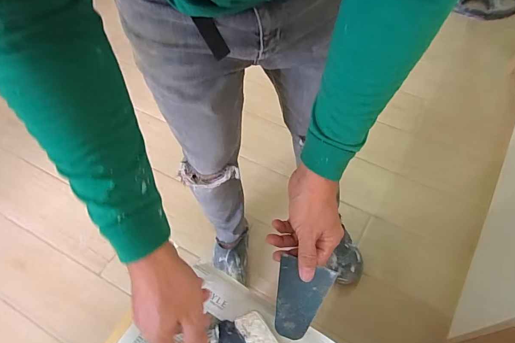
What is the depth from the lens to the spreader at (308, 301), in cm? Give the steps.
Opposite edges: (317, 267), (291, 340)
Physical size parallel to the image plane ≈ 10.1 cm
Size in the image = √((317 − 291)² + (340 − 267)²) = 77 px
Focal length ≈ 340 px
Distance = focal length × physical size ÷ size in the image = 340 × 10.1 ÷ 77 = 44.6 cm
